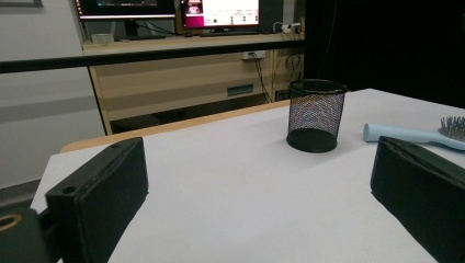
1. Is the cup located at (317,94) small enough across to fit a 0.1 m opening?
Yes
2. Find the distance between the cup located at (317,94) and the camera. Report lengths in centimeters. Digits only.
33
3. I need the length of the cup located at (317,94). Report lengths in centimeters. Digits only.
13
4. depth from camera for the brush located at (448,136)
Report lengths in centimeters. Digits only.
38
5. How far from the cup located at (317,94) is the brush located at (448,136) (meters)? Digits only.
0.24
